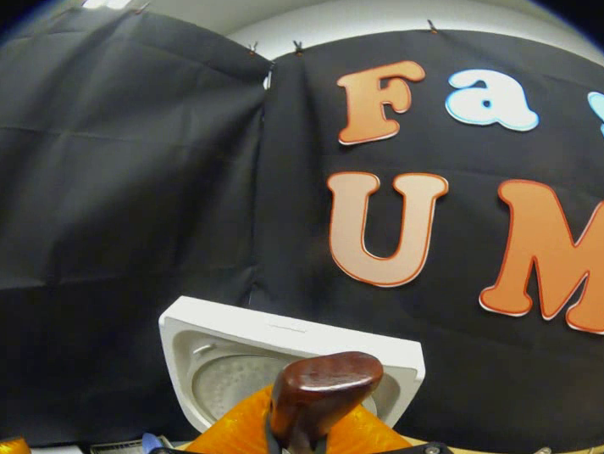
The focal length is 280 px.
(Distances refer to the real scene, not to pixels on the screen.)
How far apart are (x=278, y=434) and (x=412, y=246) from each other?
1.819 feet

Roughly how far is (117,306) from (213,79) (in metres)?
0.916

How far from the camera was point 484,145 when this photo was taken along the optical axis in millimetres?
478

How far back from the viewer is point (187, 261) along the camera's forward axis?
2.775ft

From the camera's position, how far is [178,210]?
80.3 centimetres

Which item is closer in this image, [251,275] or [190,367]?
[190,367]

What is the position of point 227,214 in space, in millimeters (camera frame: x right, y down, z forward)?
(-238, -50, 855)

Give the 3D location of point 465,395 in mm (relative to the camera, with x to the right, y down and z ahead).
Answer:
(386, 417, 425)

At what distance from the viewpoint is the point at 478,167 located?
0.488 meters

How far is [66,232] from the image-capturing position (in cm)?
51.3

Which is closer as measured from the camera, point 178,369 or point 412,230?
point 178,369

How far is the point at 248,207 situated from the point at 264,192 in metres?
0.091

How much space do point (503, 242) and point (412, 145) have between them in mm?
310

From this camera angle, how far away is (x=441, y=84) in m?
0.536

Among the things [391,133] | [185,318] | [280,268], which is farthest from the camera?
[280,268]

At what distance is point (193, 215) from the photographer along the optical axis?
2.752 feet

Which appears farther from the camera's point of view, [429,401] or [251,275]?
[251,275]

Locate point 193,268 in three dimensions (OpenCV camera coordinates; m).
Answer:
(-0.367, 0.152, 0.861)

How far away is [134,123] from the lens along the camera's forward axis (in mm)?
634

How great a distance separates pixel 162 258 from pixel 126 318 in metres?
0.257

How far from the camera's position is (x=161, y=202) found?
2.464ft

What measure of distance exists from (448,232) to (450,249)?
0.043 meters

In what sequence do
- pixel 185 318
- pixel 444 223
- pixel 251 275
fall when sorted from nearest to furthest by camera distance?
pixel 185 318 < pixel 444 223 < pixel 251 275
